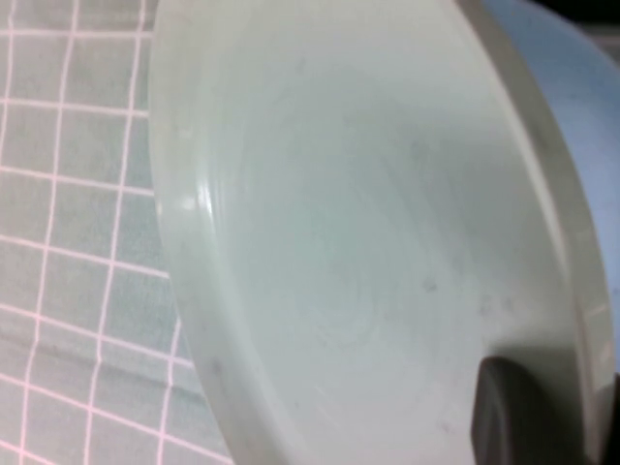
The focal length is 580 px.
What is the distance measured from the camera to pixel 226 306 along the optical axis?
0.267 m

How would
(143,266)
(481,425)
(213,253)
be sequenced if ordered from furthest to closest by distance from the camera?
(143,266), (213,253), (481,425)

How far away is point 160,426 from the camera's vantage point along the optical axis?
12.48 inches

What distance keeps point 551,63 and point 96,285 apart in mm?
261

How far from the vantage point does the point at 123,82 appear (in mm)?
333

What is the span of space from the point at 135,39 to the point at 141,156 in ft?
0.216

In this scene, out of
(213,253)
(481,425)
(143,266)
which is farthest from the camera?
(143,266)

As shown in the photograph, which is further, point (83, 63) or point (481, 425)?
point (83, 63)

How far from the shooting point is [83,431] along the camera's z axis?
1.126 feet

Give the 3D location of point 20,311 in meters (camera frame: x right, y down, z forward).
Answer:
(-0.176, 0.046, 0.370)

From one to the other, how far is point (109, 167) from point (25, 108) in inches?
3.22

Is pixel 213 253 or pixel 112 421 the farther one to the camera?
pixel 112 421

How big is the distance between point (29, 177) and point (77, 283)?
0.077 meters

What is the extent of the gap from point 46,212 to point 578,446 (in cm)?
34.3

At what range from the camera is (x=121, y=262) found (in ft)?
1.090

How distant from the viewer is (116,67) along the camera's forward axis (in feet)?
1.102

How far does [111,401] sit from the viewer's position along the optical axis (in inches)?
13.13

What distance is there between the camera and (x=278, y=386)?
0.252 m

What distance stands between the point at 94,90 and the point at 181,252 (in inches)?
5.39

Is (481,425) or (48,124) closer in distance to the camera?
(481,425)

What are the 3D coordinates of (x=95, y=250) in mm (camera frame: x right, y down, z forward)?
(-120, 7, 342)

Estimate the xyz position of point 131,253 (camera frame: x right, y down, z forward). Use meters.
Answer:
(-0.096, 0.008, 0.329)

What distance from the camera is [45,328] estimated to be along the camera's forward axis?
1.181 feet
